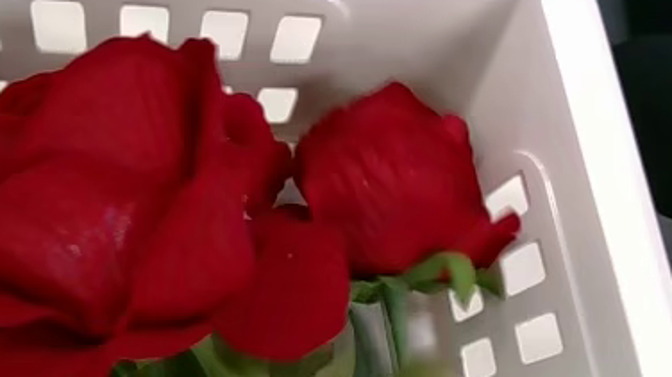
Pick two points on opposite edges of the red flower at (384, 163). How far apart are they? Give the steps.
True size ~ 4.6 cm
Edge pixels: (351, 104), (434, 252)
Size in the image = sqrt((434 - 351)**2 + (252 - 104)**2) = 170 px
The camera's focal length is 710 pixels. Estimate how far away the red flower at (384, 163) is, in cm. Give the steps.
Depth = focal length * true size / size in the image = 710 * 4.6 / 170 = 19.2 cm
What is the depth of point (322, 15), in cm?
23.1
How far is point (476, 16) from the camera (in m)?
0.242
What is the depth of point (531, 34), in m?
0.234
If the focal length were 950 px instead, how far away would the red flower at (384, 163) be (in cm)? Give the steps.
Depth = focal length * true size / size in the image = 950 * 4.6 / 170 = 25.7 cm
